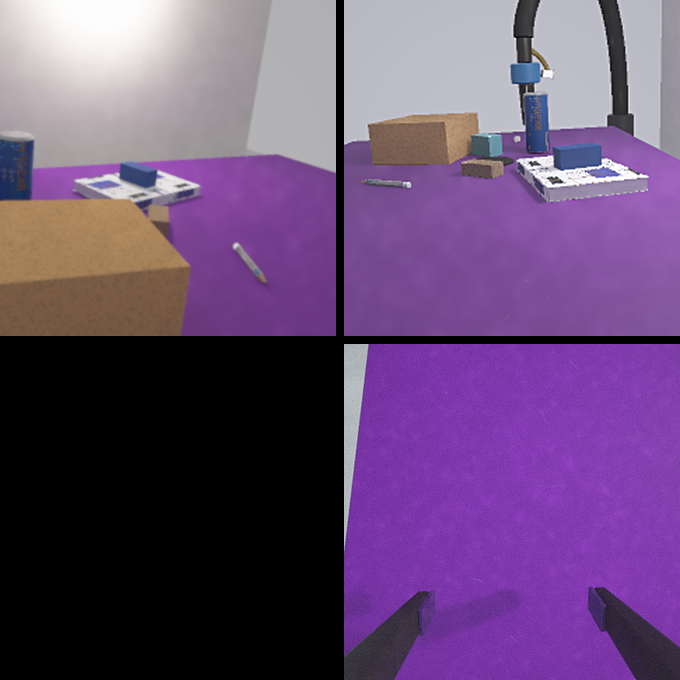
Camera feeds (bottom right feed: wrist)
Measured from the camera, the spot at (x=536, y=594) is seventeen centimetres away.
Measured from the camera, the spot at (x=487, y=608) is seventeen centimetres away.
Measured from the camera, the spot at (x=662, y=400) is fifteen centimetres away.
